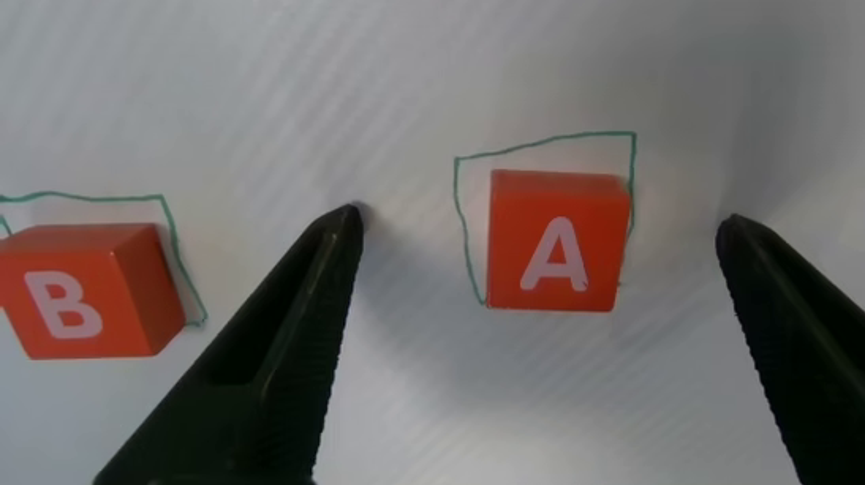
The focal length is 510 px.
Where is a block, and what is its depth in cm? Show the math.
Pixel: (89, 297)
Edges: (89, 225), (93, 356)
Apparent size = √((93 − 89)² + (356 − 225)²) = 131 px
Physical size ≈ 3.1 cm
Distance = focal length × physical size ÷ apparent size = 510 × 3.1 ÷ 131 = 12.1 cm
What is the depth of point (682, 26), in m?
0.11
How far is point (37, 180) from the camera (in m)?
0.12
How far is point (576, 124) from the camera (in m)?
0.12
